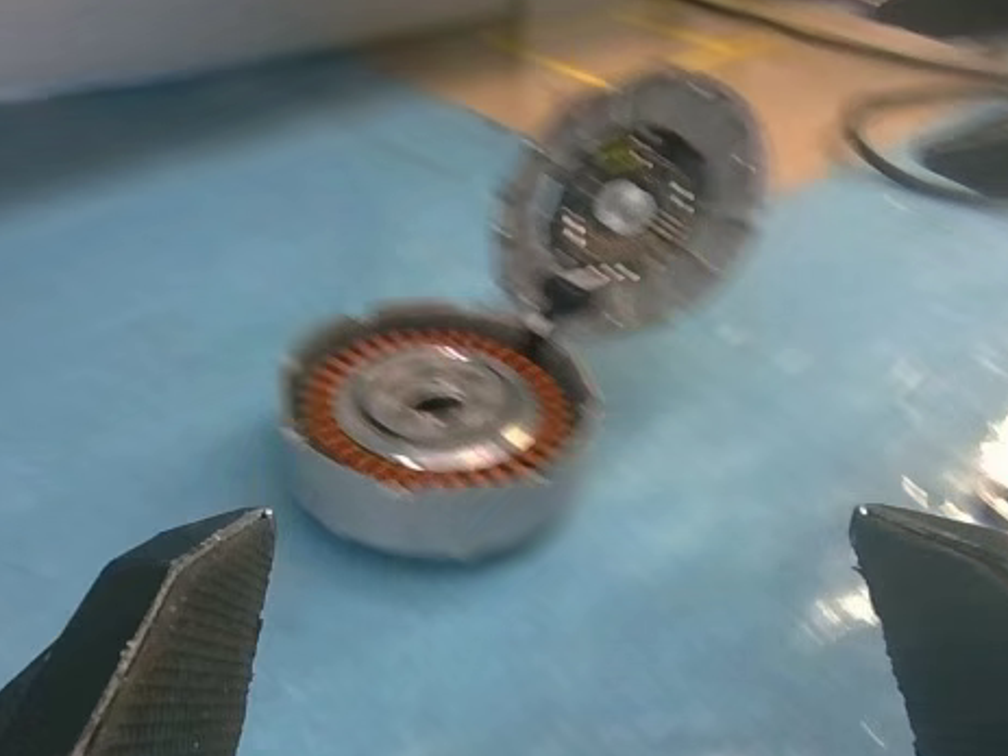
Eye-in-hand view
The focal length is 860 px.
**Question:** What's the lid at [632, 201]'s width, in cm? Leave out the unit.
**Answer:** 8.7

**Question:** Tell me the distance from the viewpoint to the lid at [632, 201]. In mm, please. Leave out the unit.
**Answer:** 264

